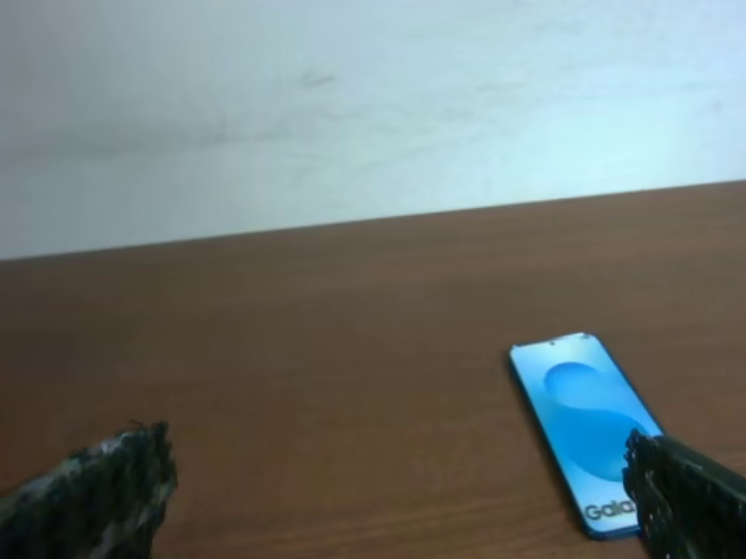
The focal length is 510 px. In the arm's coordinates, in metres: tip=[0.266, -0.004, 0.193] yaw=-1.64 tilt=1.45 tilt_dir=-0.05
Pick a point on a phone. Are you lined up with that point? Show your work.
Phone: at (589, 410)
Where the gripper would land if lowered straight down: below the image
Error right in the image ≈ 0.105 m
Error up in the image ≈ 0.181 m
Image right, in the arm's axes = (cos(yaw), sin(yaw)) = (cos(-1.64), sin(-1.64)) = (-0.069, -0.998)
Image up, in the arm's axes = (-sin(yaw), cos(yaw)) = (0.998, -0.069)
Move = error right · image right + error up · image up = 0.105 · (-0.069, -0.998) + 0.181 · (0.998, -0.069) = (0.173, -0.117) m
New position = tip + move = (0.266, -0.004) + (0.173, -0.117) = (0.439, -0.121) m
Length of the move = √(0.173² + (-0.117)²) = 0.209 m
Lined up (within 0.02 m)? 0.209 ≥ 0.02, so no
